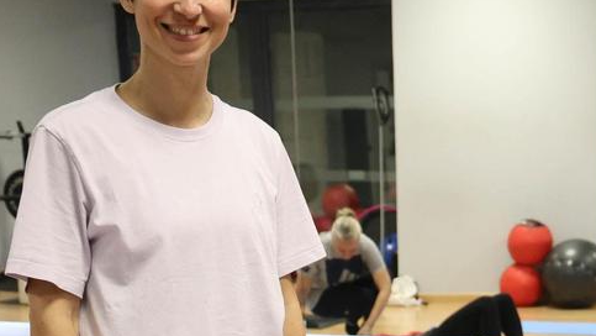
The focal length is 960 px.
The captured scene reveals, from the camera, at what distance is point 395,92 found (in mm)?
3391

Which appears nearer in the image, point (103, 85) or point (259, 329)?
point (259, 329)

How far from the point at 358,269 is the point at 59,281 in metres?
2.57

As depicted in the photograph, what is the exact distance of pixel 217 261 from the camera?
1.05 meters

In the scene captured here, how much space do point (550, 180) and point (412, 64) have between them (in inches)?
24.6

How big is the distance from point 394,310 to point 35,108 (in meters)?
1.64

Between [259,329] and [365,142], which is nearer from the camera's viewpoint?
[259,329]

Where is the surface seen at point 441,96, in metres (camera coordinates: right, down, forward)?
(0.50, -0.25, 3.33)

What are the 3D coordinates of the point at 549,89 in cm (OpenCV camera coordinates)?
(85, -27, 322)

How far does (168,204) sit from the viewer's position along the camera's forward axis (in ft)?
3.37

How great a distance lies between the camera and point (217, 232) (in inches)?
41.3

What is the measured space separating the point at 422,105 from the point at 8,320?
1.92 metres

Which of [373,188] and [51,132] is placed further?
[373,188]

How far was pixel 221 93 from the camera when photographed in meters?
3.61

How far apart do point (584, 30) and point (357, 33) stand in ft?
2.57

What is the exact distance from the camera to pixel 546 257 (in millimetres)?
3259

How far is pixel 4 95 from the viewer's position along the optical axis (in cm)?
396

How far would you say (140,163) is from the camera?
3.40 feet

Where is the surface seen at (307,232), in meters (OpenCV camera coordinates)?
(0.01, 0.08, 1.23)

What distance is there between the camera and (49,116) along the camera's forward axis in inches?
41.1

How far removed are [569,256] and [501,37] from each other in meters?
0.78
